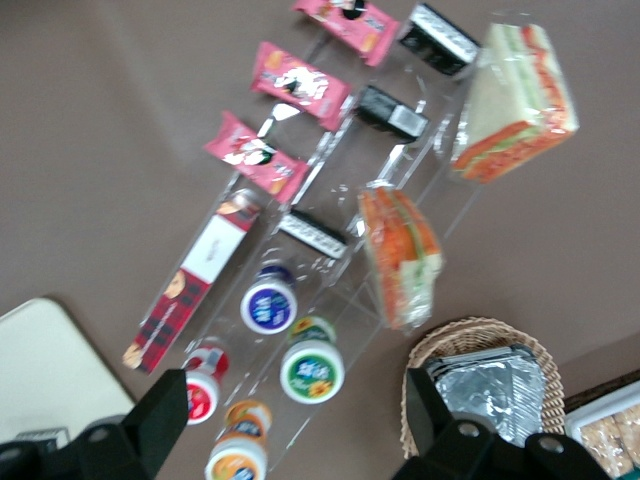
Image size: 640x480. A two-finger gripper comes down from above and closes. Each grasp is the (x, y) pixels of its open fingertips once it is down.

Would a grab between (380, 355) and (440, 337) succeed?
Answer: No

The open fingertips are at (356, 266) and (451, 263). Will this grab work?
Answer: Yes

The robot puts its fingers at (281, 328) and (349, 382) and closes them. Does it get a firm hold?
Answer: Yes

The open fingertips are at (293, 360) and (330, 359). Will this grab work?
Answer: No

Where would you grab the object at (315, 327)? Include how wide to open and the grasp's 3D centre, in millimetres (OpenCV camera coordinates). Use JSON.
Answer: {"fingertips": [[272, 359], [351, 359]], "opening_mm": 77, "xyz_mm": [-12, 115, 372]}

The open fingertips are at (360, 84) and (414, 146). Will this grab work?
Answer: Yes

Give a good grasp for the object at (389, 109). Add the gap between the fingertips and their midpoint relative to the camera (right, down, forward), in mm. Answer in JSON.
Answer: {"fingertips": [[373, 139], [398, 94]], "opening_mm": 54, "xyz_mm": [67, -134, 418]}

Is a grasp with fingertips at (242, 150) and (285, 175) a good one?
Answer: No

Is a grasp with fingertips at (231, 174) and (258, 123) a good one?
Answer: Yes

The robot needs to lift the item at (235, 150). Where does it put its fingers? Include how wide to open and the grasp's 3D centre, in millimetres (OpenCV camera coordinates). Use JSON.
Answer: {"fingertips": [[244, 181], [273, 136]], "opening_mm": 69, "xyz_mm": [-85, -105, 498]}

